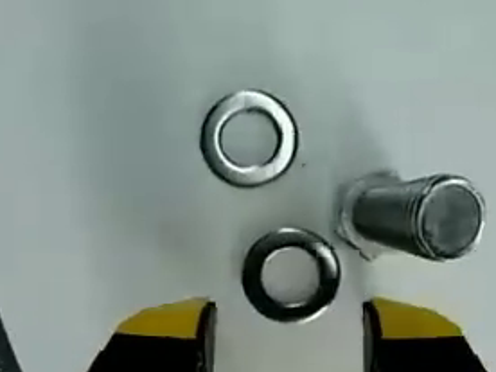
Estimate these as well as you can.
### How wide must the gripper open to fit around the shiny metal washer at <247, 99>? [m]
0.036 m.

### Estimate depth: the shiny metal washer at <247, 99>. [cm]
14.7 cm.

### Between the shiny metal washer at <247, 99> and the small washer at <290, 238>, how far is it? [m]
0.055 m.

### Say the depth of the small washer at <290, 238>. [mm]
137 mm.

